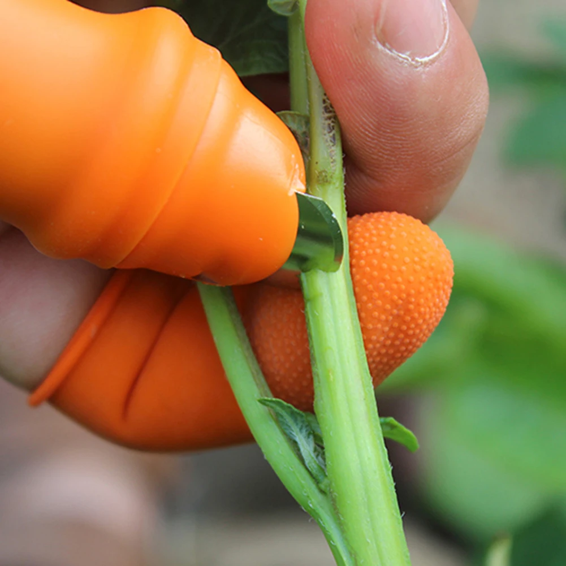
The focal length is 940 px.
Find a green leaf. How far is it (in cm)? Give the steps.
Pixel: (301, 437)
Edges: (273, 398), (328, 489)
Size in the image = sqrt((328 - 273)^2 + (489 - 398)^2) = 106 px
Real size ≈ 1.3 cm
Distance = focal length * real size / size in the image = 940 * 1.3 / 106 = 11.5 cm
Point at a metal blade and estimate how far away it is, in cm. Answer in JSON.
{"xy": [316, 237], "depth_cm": 11.3}
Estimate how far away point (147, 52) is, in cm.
9.8
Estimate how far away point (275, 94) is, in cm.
15.3
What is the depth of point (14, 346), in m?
0.144
